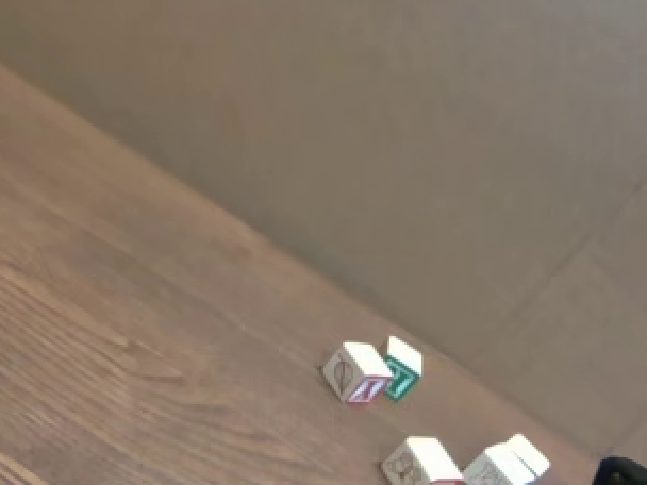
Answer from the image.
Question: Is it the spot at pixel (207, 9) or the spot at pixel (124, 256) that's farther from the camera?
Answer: spot at pixel (207, 9)

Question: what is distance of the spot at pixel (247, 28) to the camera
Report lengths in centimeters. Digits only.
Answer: 60.1

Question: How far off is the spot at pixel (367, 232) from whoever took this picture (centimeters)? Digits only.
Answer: 64.0

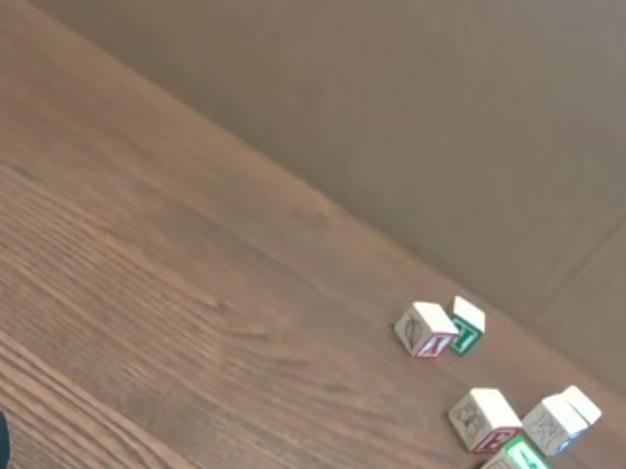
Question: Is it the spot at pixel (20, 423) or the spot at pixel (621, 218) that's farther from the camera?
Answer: spot at pixel (621, 218)

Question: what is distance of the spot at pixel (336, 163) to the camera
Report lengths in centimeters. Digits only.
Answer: 64.4

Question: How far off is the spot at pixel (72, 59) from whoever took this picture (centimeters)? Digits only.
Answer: 58.2

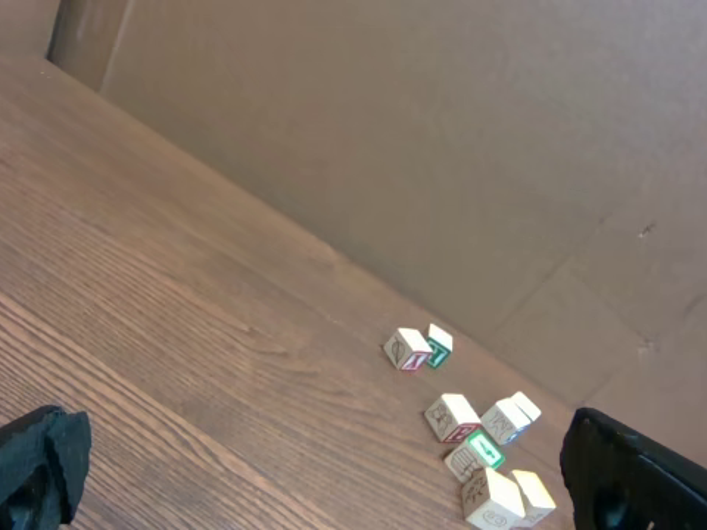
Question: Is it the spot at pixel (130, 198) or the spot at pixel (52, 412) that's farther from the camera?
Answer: spot at pixel (130, 198)

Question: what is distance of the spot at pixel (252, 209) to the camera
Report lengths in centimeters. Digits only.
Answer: 59.5

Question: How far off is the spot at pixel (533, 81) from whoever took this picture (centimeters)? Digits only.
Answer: 54.2

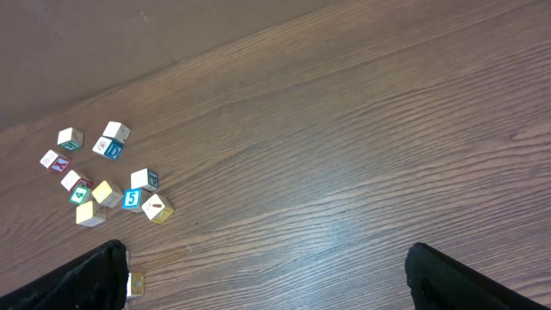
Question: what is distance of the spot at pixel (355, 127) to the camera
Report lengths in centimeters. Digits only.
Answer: 43.8

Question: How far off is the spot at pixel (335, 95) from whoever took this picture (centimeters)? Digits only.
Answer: 47.0

